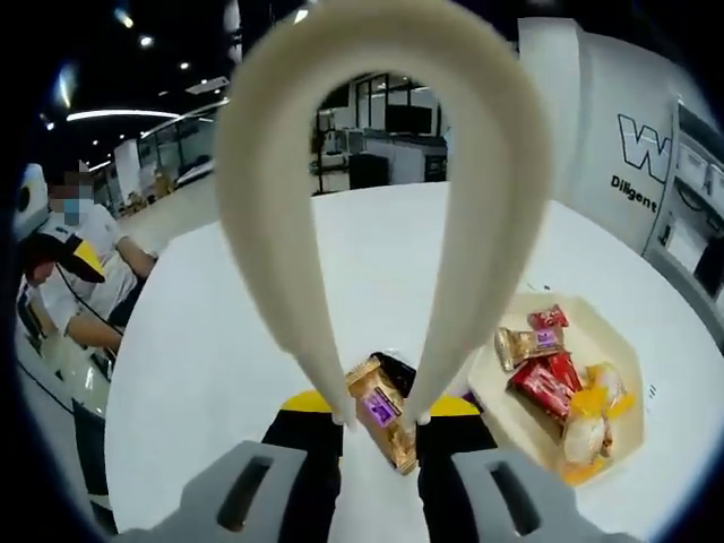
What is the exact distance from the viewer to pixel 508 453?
0.05 meters

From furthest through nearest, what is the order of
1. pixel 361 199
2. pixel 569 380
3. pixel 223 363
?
1. pixel 361 199
2. pixel 223 363
3. pixel 569 380

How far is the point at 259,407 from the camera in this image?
0.509 ft

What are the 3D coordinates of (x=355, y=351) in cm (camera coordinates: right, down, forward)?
(-1.7, 6.1, 20.5)

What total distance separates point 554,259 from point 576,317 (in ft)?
0.57

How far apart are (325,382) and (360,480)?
0.12m

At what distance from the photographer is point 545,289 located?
0.27 metres

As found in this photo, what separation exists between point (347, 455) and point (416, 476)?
50 millimetres

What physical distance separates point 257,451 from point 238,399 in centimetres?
14.1

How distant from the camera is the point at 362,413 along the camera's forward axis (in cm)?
14.8

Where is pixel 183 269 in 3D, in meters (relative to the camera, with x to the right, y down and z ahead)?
(-0.324, -0.022, 0.309)

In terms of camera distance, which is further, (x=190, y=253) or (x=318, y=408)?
(x=190, y=253)

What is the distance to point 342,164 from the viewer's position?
3.54 meters

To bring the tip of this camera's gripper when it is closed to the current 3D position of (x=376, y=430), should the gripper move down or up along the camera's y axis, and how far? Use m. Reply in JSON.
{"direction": "down", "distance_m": 0.043}

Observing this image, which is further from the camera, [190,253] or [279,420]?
[190,253]

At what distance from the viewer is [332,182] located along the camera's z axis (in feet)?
10.31

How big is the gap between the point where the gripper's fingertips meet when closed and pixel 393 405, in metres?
0.04

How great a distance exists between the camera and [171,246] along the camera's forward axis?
384 mm

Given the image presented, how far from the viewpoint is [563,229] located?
45.8 cm

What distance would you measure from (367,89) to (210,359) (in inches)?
225.62

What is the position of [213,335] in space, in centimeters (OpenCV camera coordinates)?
(-17.4, 5.7, 21.0)

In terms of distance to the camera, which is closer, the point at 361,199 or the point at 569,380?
the point at 569,380

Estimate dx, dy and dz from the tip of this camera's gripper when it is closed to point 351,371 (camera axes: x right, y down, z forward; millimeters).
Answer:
(-30, 13, 47)

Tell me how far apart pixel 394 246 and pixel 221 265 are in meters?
0.27

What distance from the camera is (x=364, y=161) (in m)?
2.37

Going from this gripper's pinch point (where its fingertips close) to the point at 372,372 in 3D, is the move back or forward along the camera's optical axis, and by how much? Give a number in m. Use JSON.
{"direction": "forward", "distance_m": 0.043}

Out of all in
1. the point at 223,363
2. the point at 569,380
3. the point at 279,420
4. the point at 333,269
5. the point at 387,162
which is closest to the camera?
the point at 279,420
